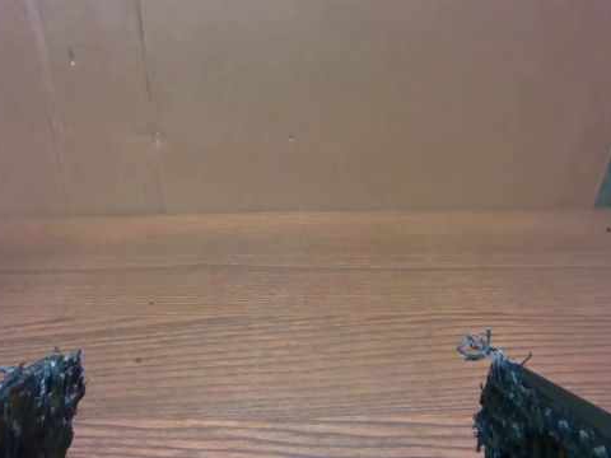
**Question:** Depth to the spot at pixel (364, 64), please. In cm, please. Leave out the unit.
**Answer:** 55.2

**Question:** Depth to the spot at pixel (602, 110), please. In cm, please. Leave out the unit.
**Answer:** 59.3

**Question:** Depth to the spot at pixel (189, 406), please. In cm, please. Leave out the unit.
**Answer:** 30.6

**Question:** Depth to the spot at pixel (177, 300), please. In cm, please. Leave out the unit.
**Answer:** 42.6

